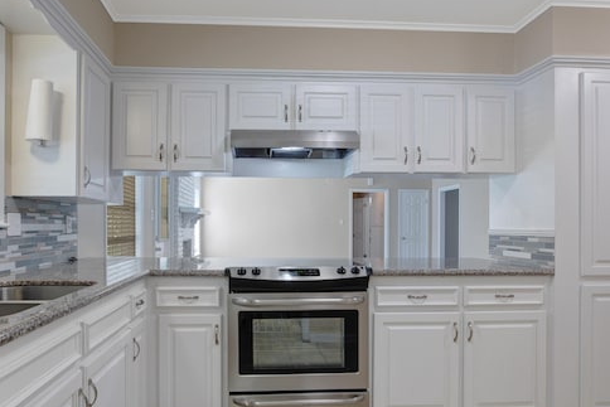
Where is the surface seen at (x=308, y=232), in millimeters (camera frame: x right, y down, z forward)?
(36, 443, 6369)

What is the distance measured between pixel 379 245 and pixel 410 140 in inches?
192

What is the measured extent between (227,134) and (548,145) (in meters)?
1.96

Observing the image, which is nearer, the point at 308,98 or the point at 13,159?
the point at 13,159

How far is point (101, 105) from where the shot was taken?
98.6 inches

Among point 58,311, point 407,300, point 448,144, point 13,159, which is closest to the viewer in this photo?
point 58,311

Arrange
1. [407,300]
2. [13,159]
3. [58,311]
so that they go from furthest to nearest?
1. [407,300]
2. [13,159]
3. [58,311]

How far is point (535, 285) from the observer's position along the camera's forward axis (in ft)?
8.40

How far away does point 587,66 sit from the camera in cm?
267

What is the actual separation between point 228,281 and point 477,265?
61.3 inches

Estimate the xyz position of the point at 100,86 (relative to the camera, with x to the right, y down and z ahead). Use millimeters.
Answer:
(-1237, -705, 2488)

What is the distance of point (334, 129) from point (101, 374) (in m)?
1.97

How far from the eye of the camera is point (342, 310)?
93.1 inches

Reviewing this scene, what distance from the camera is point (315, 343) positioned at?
2351 mm

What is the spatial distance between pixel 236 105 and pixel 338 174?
0.87m

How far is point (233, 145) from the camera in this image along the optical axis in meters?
2.61

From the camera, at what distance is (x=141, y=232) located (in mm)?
3652

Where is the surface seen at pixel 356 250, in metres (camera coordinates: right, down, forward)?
(0.88, 0.83, 7.49)

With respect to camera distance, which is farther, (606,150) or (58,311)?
(606,150)

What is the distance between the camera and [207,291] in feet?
7.62

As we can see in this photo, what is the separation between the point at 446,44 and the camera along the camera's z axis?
297 cm

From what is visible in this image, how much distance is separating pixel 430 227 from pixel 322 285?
10.7 ft
